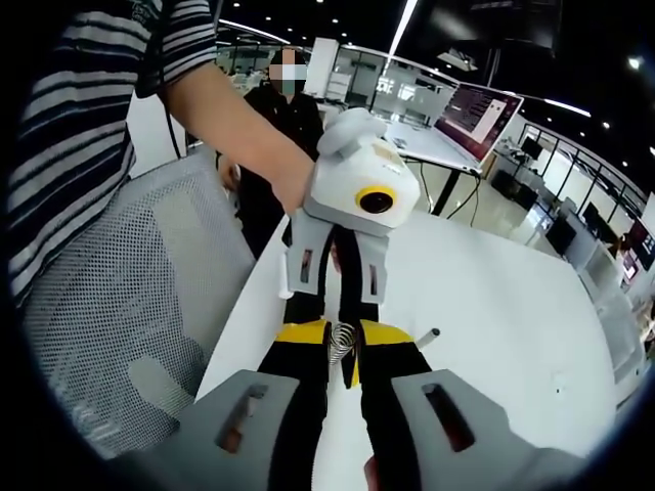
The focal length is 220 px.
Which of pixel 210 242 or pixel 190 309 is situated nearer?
pixel 190 309

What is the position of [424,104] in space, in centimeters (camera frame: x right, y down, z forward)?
(200.6, -299.3, 407.0)

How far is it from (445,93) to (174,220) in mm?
5579

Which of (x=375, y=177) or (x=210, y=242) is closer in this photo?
(x=375, y=177)

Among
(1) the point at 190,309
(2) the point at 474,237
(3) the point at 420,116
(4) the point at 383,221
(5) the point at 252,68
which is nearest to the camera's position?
(4) the point at 383,221

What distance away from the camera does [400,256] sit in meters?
0.398

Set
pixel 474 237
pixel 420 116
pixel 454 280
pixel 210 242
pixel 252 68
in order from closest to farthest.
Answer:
pixel 210 242, pixel 454 280, pixel 474 237, pixel 252 68, pixel 420 116

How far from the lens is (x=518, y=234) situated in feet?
7.793

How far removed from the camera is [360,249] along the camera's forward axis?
0.565 feet

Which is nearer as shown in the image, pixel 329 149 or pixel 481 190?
pixel 329 149

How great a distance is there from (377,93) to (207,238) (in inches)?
202.12

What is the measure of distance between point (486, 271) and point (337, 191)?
1.542 ft

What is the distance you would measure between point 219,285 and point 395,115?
5.171 m

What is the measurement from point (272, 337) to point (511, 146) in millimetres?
5637

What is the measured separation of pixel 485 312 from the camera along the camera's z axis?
1.060ft

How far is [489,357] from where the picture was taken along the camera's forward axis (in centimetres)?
24.4

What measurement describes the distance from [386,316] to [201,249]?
0.255 m

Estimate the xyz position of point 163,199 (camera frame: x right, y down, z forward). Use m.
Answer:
(-0.172, -0.034, 0.162)

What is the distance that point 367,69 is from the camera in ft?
12.376

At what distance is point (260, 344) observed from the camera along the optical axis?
213 mm

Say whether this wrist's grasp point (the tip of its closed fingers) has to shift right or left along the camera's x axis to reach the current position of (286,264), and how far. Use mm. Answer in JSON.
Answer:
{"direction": "left", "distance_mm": 39}

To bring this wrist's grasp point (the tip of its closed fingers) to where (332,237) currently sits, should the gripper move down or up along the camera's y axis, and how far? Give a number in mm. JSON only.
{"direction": "up", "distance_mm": 59}

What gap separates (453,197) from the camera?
259.3 centimetres

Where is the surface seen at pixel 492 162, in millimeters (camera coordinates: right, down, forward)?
(3396, -1582, 3654)

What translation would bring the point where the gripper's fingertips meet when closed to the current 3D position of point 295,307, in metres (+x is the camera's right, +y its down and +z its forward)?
(-0.032, -0.013, 0.011)

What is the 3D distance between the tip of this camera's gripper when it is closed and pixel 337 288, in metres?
0.182

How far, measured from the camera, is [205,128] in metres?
0.186
